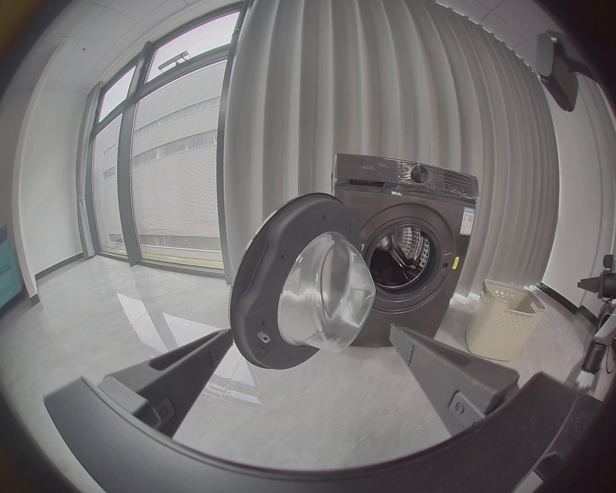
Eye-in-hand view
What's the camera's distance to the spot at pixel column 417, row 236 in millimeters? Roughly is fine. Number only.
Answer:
838
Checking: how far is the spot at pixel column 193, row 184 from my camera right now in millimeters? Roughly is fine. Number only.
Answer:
1224
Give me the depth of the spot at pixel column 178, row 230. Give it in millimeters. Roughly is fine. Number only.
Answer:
1410
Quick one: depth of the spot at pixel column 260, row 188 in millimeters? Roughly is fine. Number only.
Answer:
929
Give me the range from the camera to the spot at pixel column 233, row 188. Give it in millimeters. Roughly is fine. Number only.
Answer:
963
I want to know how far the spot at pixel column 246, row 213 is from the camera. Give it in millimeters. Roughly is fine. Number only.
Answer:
1029
